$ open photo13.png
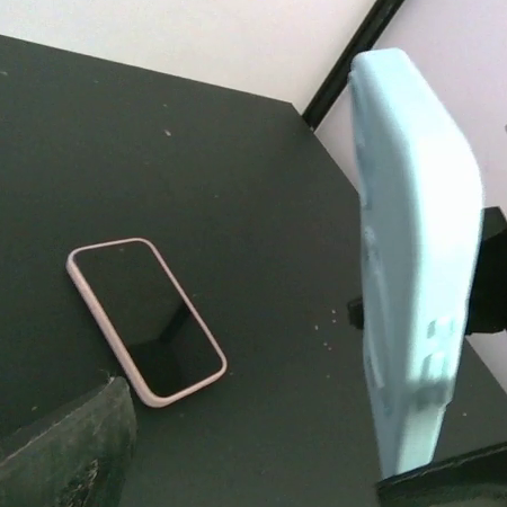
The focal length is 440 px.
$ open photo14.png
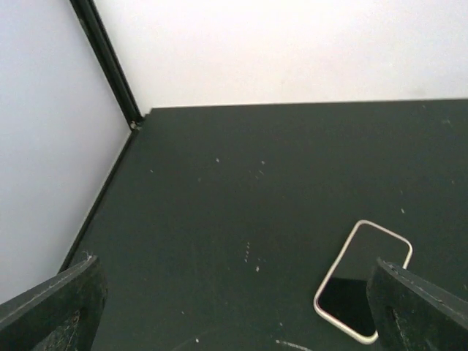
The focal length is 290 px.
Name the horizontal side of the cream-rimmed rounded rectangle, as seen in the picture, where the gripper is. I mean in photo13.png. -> Right.
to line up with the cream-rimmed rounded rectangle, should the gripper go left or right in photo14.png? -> Right.
